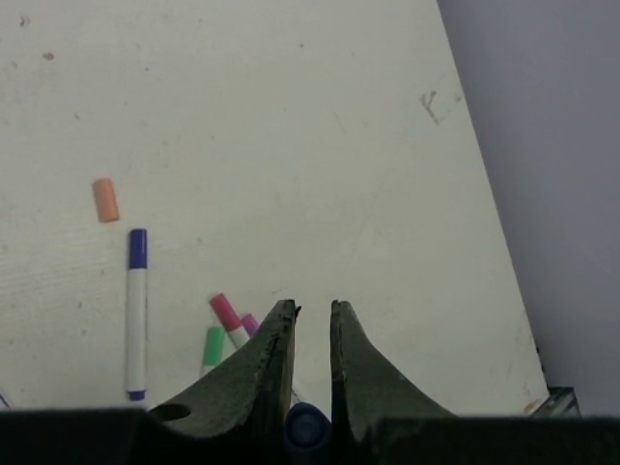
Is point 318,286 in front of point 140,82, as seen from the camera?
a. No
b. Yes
a
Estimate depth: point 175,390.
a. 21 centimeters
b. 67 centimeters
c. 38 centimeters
c
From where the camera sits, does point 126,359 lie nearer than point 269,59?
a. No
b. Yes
b
